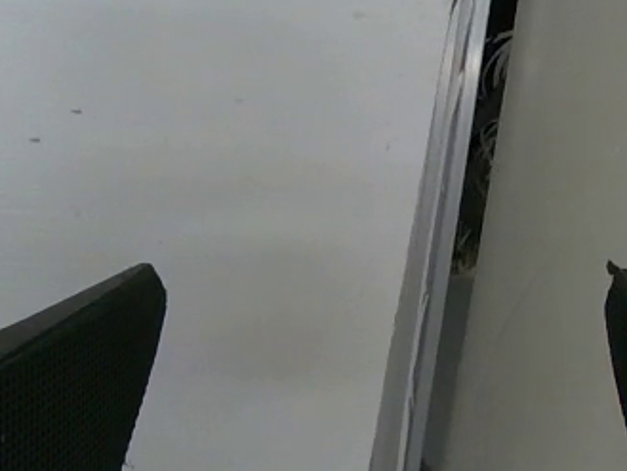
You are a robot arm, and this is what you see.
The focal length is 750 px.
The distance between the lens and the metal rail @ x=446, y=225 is 17.7 in.
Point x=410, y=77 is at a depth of 15.2 in.
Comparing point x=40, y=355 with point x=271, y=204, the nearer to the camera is point x=40, y=355.
